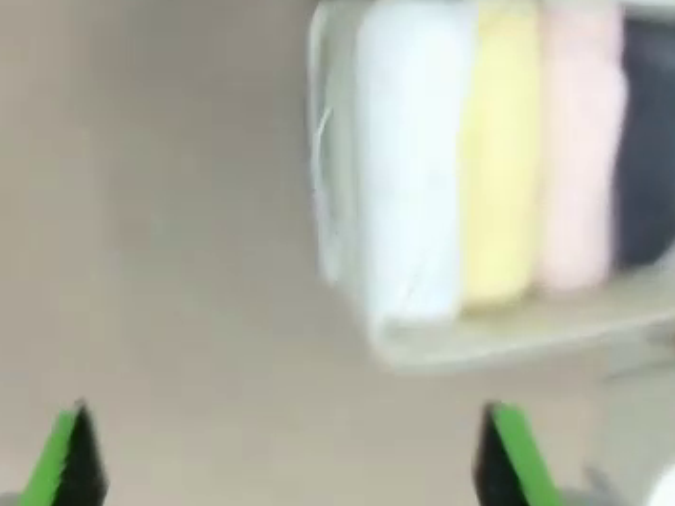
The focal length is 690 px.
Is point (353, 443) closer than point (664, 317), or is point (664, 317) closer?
point (664, 317)

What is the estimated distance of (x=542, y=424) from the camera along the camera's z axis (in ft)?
2.096

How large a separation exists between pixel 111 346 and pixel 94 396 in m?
0.050

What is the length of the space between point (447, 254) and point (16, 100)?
30.5 cm

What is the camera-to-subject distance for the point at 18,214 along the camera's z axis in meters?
0.460

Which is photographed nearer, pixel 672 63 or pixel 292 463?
pixel 672 63

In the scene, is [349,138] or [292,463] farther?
[292,463]

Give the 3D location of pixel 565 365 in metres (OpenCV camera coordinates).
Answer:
(0.213, 0.104, 0.616)

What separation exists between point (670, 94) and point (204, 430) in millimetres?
444

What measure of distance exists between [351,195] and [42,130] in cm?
22.5

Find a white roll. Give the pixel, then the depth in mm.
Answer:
(401, 165), 380 mm

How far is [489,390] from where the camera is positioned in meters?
0.606

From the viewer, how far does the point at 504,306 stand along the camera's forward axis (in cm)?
46.5

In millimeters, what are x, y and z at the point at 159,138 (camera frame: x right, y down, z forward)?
(-122, -79, 462)

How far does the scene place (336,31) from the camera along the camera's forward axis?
0.402 metres

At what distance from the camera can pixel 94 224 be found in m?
0.475

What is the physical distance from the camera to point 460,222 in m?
0.423

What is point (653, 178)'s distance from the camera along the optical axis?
469 millimetres
